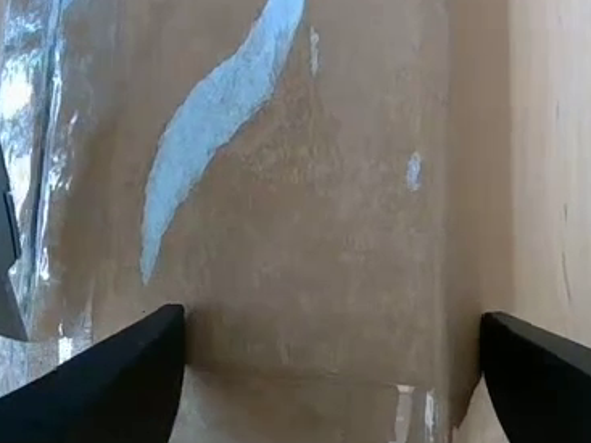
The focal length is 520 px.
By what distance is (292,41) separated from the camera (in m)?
0.109

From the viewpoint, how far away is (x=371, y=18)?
0.101 metres

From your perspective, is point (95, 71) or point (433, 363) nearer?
point (433, 363)

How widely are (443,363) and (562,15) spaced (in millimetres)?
137

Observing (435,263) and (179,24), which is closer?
(435,263)

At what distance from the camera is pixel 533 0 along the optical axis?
17.5 centimetres

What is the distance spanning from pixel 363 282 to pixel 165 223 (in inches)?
1.91

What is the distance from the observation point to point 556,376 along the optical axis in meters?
0.080

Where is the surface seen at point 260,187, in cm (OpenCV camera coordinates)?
(-0.7, -0.7, 10.6)

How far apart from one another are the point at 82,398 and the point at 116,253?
0.060 metres

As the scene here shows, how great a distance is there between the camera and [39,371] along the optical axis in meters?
0.129

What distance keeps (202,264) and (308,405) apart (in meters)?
0.037

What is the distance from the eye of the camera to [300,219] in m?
0.101

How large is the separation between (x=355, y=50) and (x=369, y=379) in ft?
0.200

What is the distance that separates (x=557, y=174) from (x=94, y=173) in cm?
13.5

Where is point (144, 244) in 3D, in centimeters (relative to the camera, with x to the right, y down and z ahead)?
(-3.5, 0.5, 11.8)

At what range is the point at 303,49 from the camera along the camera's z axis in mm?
107

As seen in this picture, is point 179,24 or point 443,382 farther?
point 179,24

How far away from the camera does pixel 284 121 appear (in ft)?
0.349

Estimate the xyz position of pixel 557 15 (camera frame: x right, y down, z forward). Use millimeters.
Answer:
(84, -65, 171)

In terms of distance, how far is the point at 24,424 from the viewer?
2.30 inches
